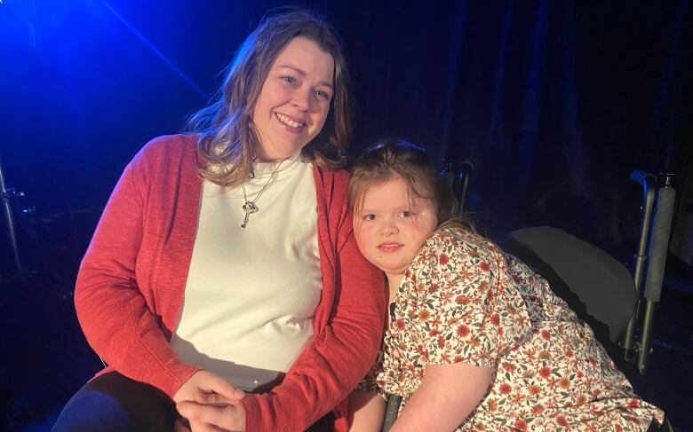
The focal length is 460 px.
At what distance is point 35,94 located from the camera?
2799 mm

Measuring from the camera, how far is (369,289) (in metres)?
1.10

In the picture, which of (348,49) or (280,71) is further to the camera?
(348,49)

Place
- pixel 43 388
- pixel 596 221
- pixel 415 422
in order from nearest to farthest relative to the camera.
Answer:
pixel 415 422 → pixel 43 388 → pixel 596 221

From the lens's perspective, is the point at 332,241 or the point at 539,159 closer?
the point at 332,241

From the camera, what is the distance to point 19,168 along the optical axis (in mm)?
2836

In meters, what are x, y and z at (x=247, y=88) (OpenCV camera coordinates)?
(-0.25, -0.33, 1.16)

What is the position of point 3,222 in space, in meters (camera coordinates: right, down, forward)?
(-1.94, 0.04, 2.58)

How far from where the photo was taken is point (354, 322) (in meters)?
1.08

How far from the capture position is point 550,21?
1.90m

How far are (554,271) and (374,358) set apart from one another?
0.57m

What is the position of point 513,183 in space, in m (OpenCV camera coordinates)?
(0.78, -0.15, 2.15)

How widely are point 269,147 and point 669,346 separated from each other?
203 cm

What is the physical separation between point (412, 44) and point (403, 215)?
141 centimetres

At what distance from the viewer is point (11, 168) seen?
2818mm

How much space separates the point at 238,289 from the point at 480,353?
0.52 m

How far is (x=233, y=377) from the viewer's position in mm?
1013

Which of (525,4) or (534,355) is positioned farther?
(525,4)

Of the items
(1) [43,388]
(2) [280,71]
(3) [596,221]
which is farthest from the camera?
(3) [596,221]

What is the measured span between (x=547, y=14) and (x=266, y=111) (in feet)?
4.57

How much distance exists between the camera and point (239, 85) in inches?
46.3

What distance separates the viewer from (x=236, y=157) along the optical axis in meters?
1.12

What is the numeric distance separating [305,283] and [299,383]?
0.74 ft
